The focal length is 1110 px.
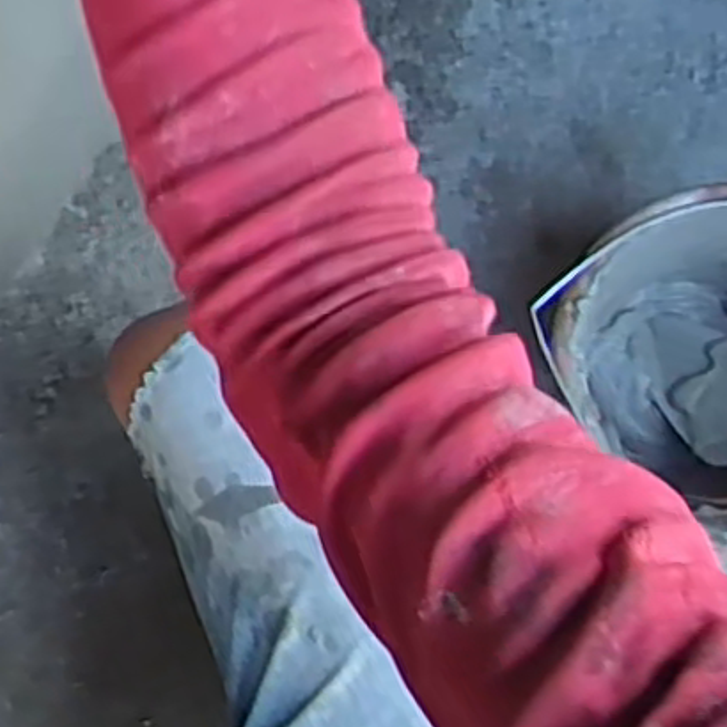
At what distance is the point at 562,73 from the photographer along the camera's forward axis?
931 mm

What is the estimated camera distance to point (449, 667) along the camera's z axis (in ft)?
0.952

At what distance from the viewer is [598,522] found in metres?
0.289

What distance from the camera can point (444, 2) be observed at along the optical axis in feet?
3.031

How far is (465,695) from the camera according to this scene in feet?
0.944

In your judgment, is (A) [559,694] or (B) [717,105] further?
(B) [717,105]

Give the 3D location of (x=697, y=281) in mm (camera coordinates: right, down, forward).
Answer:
(260, -64, 857)

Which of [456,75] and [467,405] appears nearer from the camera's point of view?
[467,405]

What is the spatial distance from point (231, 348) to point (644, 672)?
0.158 metres

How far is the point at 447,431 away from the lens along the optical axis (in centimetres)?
29.5

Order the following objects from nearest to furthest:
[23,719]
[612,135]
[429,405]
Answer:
[429,405] → [23,719] → [612,135]

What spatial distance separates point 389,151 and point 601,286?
471 millimetres

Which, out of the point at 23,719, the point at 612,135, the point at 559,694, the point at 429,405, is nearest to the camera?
the point at 559,694

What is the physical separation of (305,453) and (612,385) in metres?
0.583

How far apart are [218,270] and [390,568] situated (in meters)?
0.105

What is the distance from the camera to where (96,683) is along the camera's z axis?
84.8 centimetres

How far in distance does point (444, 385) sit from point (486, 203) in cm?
63.7

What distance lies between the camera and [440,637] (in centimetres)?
29.0

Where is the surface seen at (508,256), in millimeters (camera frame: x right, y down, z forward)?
(120, -89, 921)

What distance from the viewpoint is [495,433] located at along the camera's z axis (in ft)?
0.976

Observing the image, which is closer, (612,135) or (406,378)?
(406,378)

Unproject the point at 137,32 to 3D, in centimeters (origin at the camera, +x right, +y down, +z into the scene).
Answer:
(-6.4, -9.3, 31.4)
